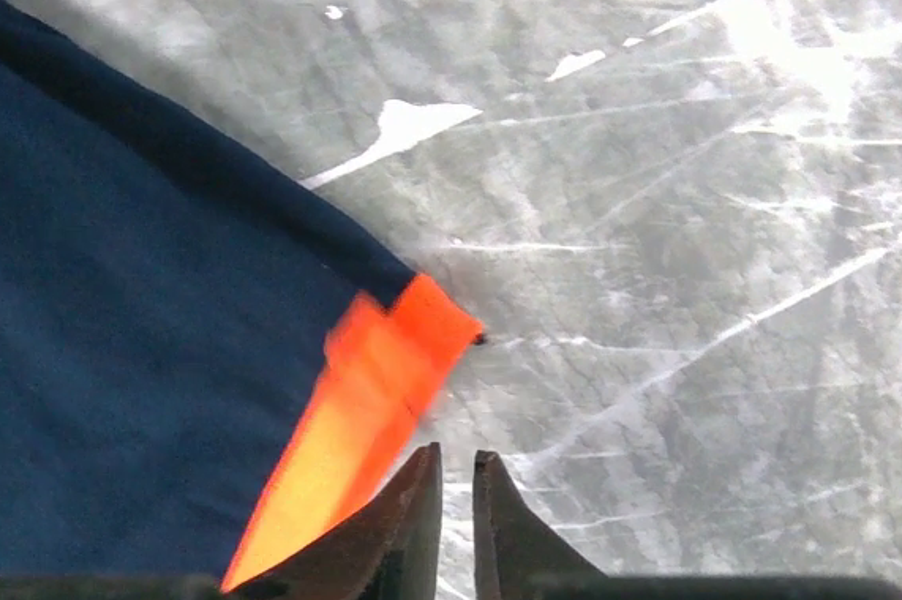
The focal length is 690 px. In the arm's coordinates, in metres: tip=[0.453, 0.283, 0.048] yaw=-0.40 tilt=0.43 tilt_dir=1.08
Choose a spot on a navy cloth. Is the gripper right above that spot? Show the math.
Navy cloth: pixel (81, 283)
Spot straight below the gripper: (455, 389)
Gap right in the image ≈ -0.085 m
Gap up in the image ≈ 0.034 m
Image right, in the arm's axes = (cos(yaw), sin(yaw)) = (cos(-0.40), sin(-0.40)) = (0.921, -0.389)
Image up, in the arm's axes = (-sin(yaw), cos(yaw)) = (0.389, 0.921)
Move = gap right × image right + gap up × image up = -0.085 × (0.921, -0.389) + 0.034 × (0.389, 0.921) = (-0.065, 0.064) m
Target = tip + move = (0.453, 0.283) + (-0.065, 0.064) = (0.388, 0.347) m
Distance to move = √((-0.065)² + 0.064²) = 0.091 m
Lined up (within 0.02 m)? 0.091 ≥ 0.02, so no
